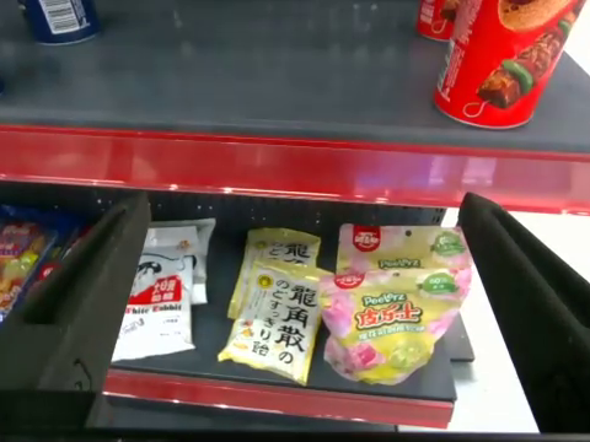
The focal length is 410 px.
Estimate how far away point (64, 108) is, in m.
0.292
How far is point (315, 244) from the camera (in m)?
0.741
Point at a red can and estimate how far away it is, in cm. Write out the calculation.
Pixel: (507, 43)
Opposite edges: (450, 39), (552, 70)
Size in the image = sqrt((552 - 450)^2 + (70 - 39)^2) = 107 px
True size ≈ 6.1 cm
Distance = focal length * true size / size in the image = 410 * 6.1 / 107 = 23.4 cm
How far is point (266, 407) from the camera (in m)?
0.585
